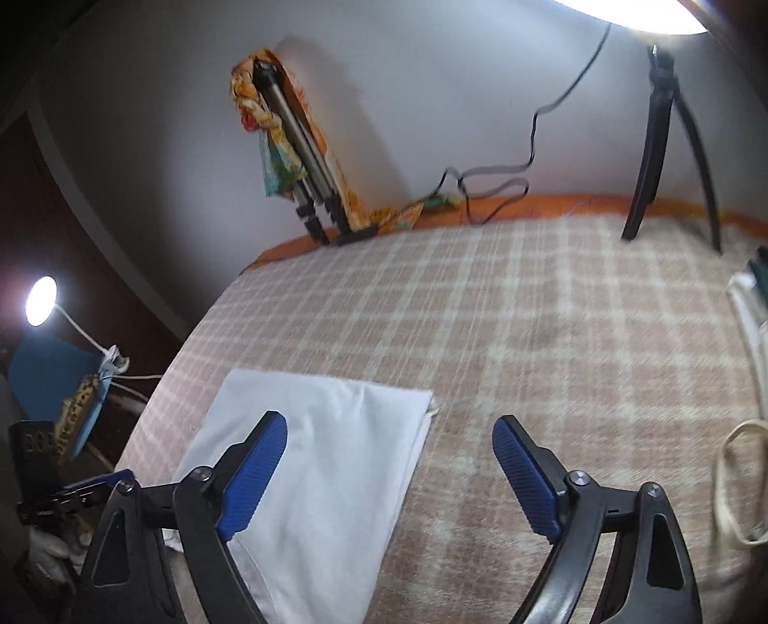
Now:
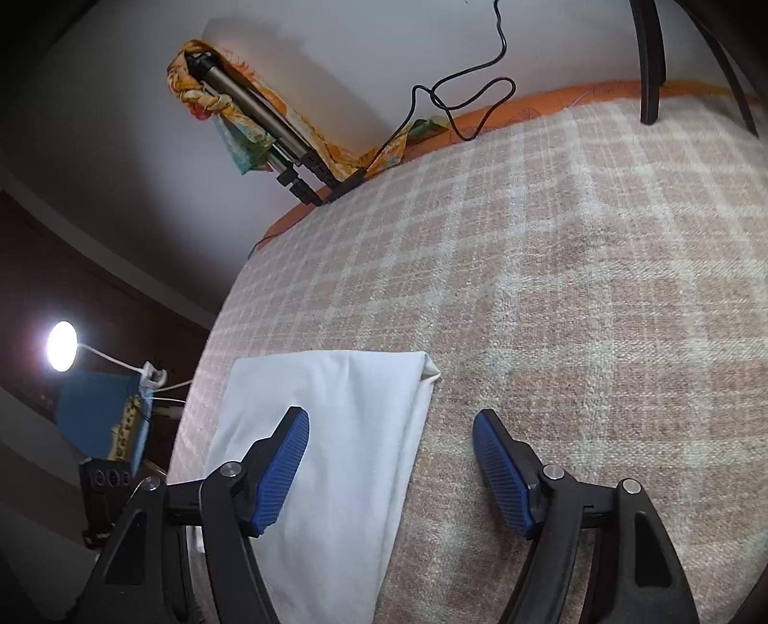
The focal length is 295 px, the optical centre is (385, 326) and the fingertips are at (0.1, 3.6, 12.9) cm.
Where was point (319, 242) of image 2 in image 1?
[327, 282]
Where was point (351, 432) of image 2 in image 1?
[366, 445]
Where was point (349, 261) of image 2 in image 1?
[358, 307]
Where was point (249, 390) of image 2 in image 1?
[248, 400]
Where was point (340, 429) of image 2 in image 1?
[354, 442]
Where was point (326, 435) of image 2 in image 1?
[340, 445]
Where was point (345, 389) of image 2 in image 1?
[360, 411]
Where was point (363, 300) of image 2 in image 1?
[371, 343]
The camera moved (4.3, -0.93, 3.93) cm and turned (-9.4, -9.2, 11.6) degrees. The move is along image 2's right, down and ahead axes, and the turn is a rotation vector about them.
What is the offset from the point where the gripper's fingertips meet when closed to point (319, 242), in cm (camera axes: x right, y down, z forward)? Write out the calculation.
Same point in image 1: (327, 282)
Lens distortion: small
Without the rotation = (327, 282) rotated by (9.4, 9.2, -11.6) degrees = (361, 241)
Parallax in x = 361 − 319 = 42 px
Pixels from centre = 361 − 385 = -24 px
Depth = (focal length × move right − pixels from centre × move ahead) ÷ parallax = (295 × 4.3 − (-24) × 3.93) ÷ 42 = (1268.5 − (-94.32)) ÷ 42 = 1362.82 ÷ 42 = 32.4 cm
Right of the camera ≈ -7.6 cm
Down from the camera ≈ -9.7 cm
Offset = (right, down, depth) − fingertips = (-7.6, -9.7, 32.4) − (0.1, 3.6, 12.9) = (-7.7, -13.3, 19.5) cm
If I closed now, would that point be between the fingertips? no
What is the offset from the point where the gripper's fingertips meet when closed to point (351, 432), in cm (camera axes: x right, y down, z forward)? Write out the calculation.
Same point in image 1: (366, 445)
Lens distortion: small
Without the rotation = (366, 445) rotated by (9.4, 9.2, -11.6) degrees = (432, 389)
Parallax in x = 432 − 351 = 81 px
Pixels from centre = 432 − 385 = 47 px
Depth = (focal length × move right − pixels from centre × move ahead) ÷ parallax = (295 × 4.3 − 47 × 3.93) ÷ 81 = (1268.5 − 184.71) ÷ 81 = 1083.79 ÷ 81 = 13.4 cm
Right of the camera ≈ -1.6 cm
Down from the camera ≈ 5.0 cm
Offset = (right, down, depth) − fingertips = (-1.6, 5.0, 13.4) − (0.1, 3.6, 12.9) = (-1.7, 1.4, 0.5) cm
If I closed now, would that point be between the fingertips? maybe
